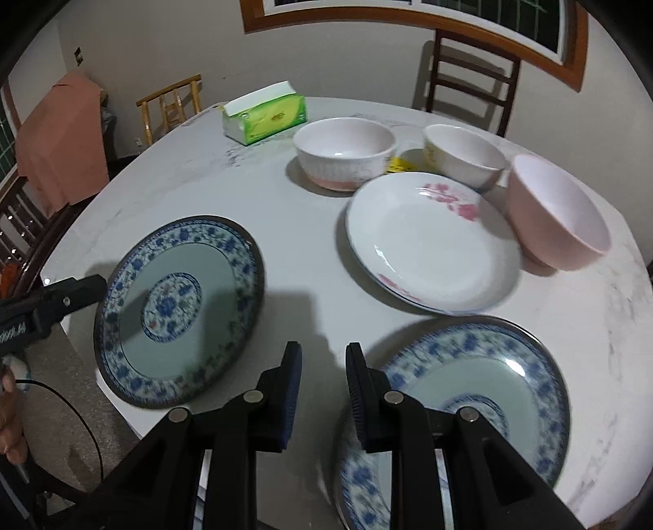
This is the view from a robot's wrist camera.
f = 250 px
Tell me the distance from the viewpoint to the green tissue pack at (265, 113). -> 343 millimeters.
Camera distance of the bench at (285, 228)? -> 252 millimeters.
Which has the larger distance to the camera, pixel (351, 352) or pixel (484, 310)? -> Pixel (484, 310).
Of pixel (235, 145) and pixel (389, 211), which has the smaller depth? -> Pixel (389, 211).
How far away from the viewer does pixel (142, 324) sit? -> 192 millimeters.
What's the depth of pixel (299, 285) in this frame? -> 213 millimeters.
